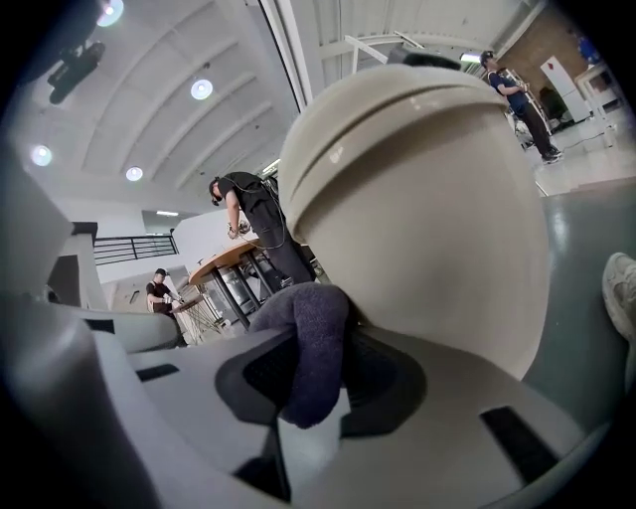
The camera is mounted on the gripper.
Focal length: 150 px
**Compute the depth of the spot at x=225, y=270 in camera coordinates. (in metres) Round it.**
1.6

**Compute the depth of the spot at x=244, y=127 in camera coordinates. (in metres) Round it.**
4.2

**Compute the depth of the spot at x=224, y=225 in camera coordinates. (in metres) Round it.**
3.8

**Compute the depth of the spot at x=189, y=255 in camera coordinates. (in metres) Round it.**
3.9

**Compute the depth of the spot at x=208, y=227 in camera coordinates. (in metres) Round it.**
3.8

**Compute the depth of the spot at x=228, y=133 in camera coordinates. (in metres) Round it.**
4.0

**Give me the depth of the spot at x=195, y=164. (in metres) Round it.**
4.3

